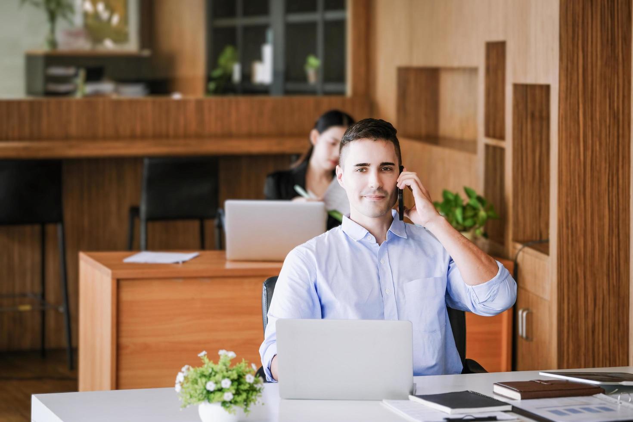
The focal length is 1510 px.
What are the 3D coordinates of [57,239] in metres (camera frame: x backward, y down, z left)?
(-8.67, 0.16, 1.49)

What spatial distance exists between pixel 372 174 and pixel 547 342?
2188 millimetres

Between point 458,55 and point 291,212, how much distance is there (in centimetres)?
182

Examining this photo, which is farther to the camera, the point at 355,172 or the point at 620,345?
the point at 620,345

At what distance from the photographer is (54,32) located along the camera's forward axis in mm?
8659

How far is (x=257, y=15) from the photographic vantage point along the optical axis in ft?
31.1

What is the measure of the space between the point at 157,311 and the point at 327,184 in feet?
5.27

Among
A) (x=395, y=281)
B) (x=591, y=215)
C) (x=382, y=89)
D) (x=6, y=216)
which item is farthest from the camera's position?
(x=382, y=89)

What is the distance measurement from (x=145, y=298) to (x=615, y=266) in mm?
1785

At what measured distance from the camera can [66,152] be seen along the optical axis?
8.13 metres

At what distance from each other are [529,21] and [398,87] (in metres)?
3.05

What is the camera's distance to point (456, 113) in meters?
8.40

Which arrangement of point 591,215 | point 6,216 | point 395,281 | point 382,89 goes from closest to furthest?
point 395,281
point 591,215
point 6,216
point 382,89

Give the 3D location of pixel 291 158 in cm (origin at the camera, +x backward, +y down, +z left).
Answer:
(-925, -32, 15)

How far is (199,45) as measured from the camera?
9.41 meters

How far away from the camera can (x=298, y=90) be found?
31.3 ft

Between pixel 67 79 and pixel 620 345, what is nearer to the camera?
pixel 620 345

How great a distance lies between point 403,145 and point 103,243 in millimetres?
1864

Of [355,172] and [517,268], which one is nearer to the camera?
[355,172]

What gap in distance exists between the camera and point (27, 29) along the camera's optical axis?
8.54m

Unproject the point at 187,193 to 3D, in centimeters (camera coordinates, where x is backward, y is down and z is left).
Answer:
(-837, -10, 72)

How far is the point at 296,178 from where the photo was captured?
7.16 m

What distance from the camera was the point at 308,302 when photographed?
3.70m
